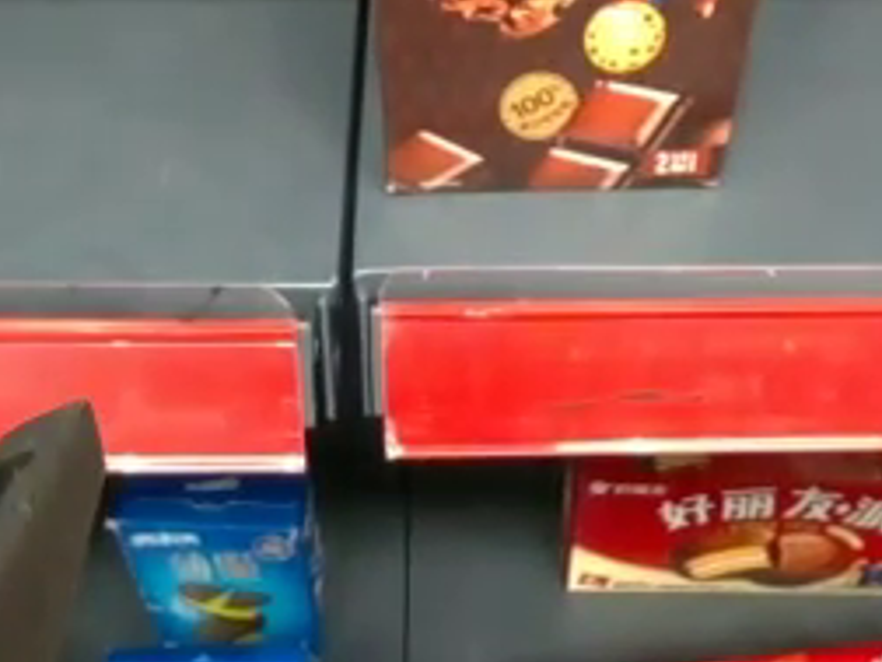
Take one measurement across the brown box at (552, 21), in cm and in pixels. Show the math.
Physical span ≈ 9.3 cm
Edges: (379, 21), (750, 21)
Span in the image = 750 - 379 = 371 px
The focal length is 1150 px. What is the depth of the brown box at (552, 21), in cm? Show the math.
Depth = focal length × physical span / span in the image = 1150 × 9.3 / 371 = 28.8 cm
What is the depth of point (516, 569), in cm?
75.0
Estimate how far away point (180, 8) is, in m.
0.373
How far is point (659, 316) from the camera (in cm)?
29.9
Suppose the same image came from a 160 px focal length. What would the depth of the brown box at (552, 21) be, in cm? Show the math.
Depth = focal length × physical span / span in the image = 160 × 9.3 / 371 = 4.0 cm
